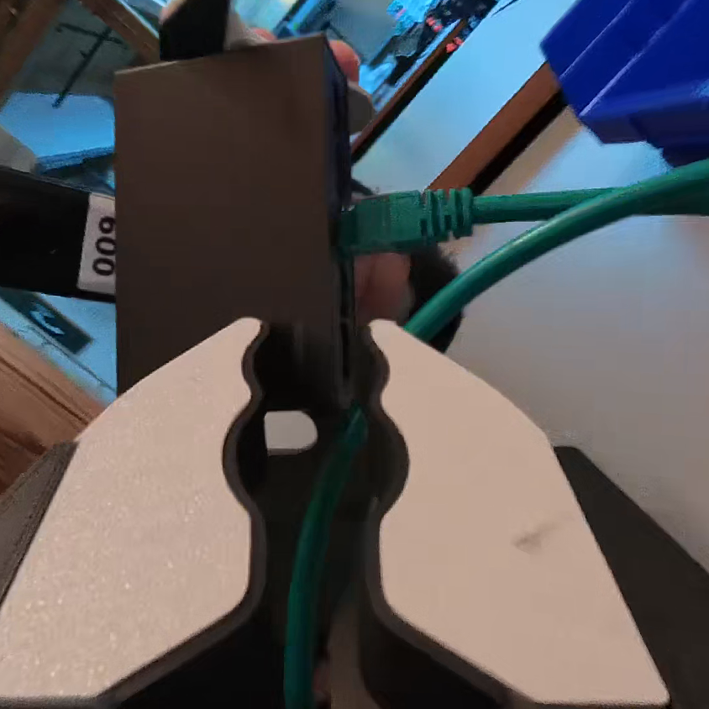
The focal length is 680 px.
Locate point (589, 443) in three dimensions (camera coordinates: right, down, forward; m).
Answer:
(0.099, 0.039, 0.297)

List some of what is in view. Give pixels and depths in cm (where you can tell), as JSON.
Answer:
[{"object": "switch", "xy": [225, 210], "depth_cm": 15.7}, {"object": "green ethernet plug", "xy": [391, 223], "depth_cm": 16.5}, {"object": "green ethernet cord", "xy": [308, 594]}]

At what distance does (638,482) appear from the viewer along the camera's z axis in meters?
0.257

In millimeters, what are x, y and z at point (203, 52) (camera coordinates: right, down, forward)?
(-37, -72, 161)

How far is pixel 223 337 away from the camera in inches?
4.64

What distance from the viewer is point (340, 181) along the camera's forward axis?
16.4cm

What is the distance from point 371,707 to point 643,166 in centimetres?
36.9

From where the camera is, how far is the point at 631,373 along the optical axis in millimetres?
307

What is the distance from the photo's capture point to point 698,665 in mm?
68

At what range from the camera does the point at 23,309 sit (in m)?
4.669

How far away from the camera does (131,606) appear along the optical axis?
7.0 cm

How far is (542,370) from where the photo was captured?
14.68 inches
